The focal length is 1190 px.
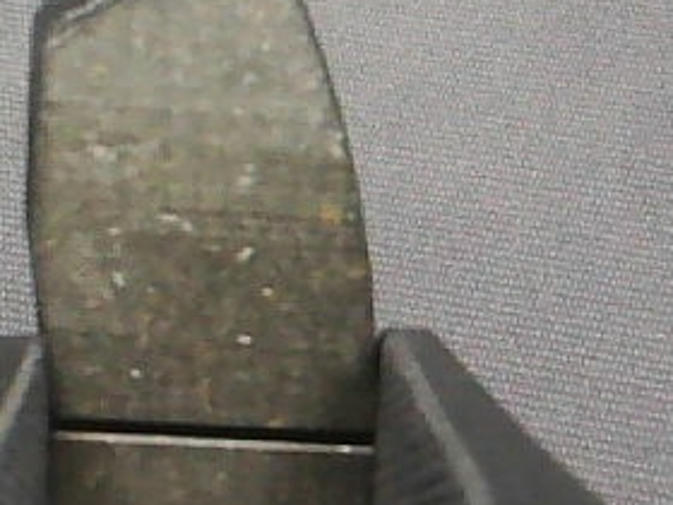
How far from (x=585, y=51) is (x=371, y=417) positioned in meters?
0.24

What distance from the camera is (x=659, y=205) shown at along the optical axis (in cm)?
32.3

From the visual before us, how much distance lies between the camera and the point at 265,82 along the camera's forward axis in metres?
0.11

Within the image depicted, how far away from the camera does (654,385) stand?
301 millimetres

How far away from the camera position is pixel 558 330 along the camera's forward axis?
305mm

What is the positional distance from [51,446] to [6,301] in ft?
0.60

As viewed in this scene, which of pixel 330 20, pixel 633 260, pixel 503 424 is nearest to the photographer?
pixel 503 424

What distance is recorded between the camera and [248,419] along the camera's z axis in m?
0.12

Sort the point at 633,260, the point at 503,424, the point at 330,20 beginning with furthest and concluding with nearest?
the point at 330,20
the point at 633,260
the point at 503,424

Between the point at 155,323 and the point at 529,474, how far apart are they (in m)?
0.04

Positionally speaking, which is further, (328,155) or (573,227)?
(573,227)

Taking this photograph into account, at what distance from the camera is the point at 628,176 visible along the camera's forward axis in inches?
12.81

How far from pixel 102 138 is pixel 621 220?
0.23 metres

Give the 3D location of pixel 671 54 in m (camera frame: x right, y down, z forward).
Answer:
(0.094, -0.056, 0.344)

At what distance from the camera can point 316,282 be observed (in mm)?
118

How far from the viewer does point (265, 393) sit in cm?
12.0

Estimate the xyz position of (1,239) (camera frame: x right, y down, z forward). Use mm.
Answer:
(-86, -3, 302)

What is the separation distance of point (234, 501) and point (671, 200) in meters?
0.23

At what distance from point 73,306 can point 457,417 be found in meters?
0.04

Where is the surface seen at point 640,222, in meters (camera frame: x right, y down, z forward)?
(0.078, -0.008, 0.320)

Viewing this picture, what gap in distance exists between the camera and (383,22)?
0.34 m

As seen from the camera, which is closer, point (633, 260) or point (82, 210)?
point (82, 210)

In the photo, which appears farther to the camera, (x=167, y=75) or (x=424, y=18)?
(x=424, y=18)
